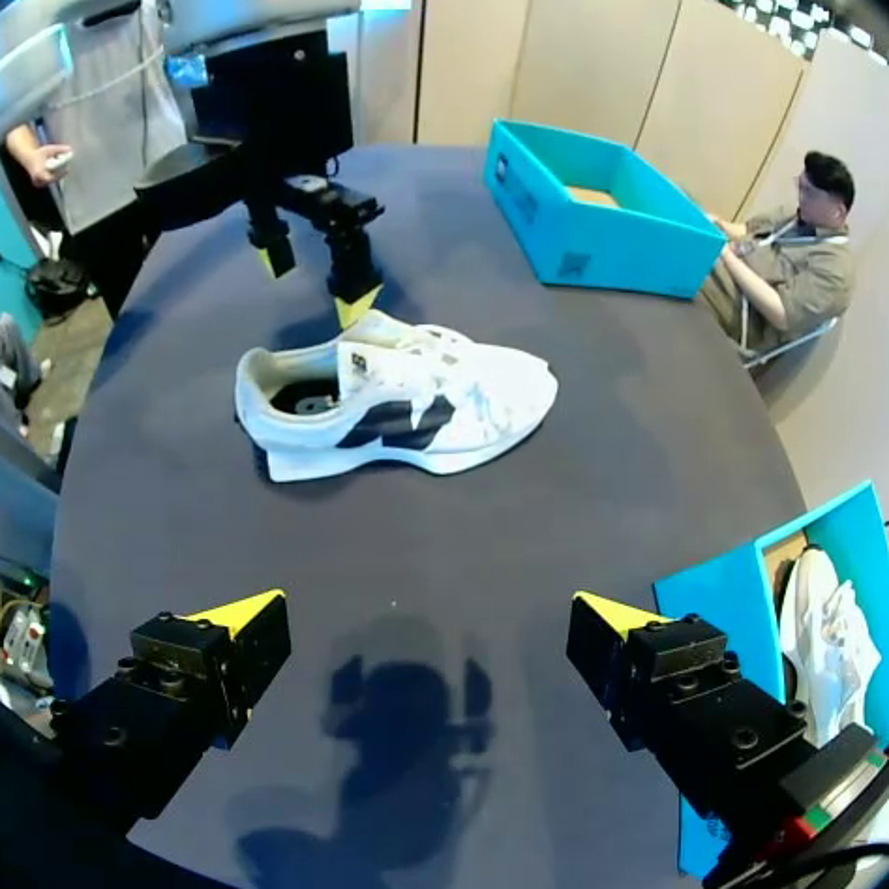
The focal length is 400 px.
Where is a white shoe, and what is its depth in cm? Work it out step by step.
Position in the image: (437, 402)
Opposite edges: (392, 320), (399, 461)
Apparent span = √((399 - 392)² + (461 - 320)²) = 141 px
Physical span ≈ 12.1 cm
Depth = focal length × physical span / apparent span = 400 × 12.1 / 141 = 34.3 cm
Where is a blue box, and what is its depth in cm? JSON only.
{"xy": [651, 242], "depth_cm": 42.9}
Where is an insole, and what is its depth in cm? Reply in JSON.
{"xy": [304, 398], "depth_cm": 34.0}
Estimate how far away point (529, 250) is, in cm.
51.6
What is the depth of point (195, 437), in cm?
36.5
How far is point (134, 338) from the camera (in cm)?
42.4
